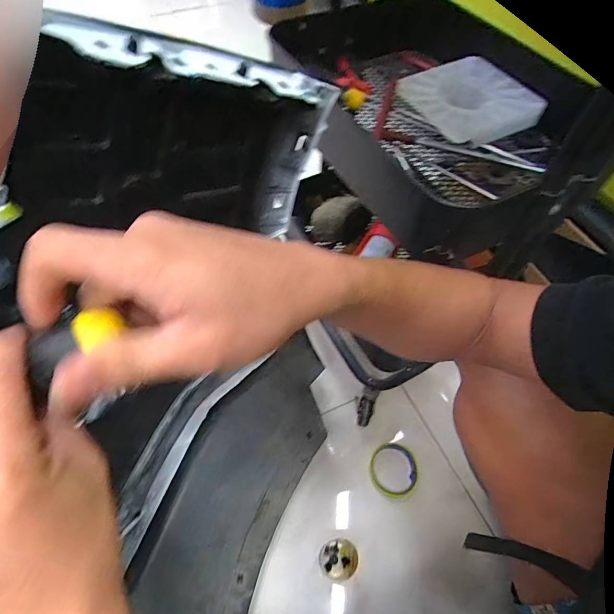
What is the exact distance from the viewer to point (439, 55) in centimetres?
73.3

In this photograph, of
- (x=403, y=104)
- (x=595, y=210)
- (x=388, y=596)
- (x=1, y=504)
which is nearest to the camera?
(x=1, y=504)

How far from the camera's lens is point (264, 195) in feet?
1.513

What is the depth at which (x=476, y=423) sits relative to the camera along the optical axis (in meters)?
0.425

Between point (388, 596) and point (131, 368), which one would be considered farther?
point (388, 596)

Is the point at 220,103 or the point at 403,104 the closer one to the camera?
the point at 220,103

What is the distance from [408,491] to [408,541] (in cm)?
7.6

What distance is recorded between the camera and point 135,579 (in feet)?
1.952

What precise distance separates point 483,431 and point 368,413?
311 millimetres

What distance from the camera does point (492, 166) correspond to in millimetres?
505

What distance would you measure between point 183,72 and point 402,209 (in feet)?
0.844

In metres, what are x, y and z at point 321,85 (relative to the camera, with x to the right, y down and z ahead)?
(0.015, -0.217, 0.385)

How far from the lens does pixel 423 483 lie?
0.694 m

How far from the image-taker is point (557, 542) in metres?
0.384

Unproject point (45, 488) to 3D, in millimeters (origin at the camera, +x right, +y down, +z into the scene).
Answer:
(-109, 76, 164)

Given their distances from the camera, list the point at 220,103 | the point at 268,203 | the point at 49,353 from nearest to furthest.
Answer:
the point at 49,353 → the point at 220,103 → the point at 268,203

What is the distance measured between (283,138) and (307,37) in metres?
0.314

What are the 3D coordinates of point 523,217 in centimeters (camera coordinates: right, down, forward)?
(23.0, -9.4, 41.6)

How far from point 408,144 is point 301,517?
1.987 feet

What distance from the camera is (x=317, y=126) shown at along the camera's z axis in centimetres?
41.3

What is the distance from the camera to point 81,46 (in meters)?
0.244

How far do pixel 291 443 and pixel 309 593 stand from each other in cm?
22.8

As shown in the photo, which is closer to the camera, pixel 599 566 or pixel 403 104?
pixel 599 566
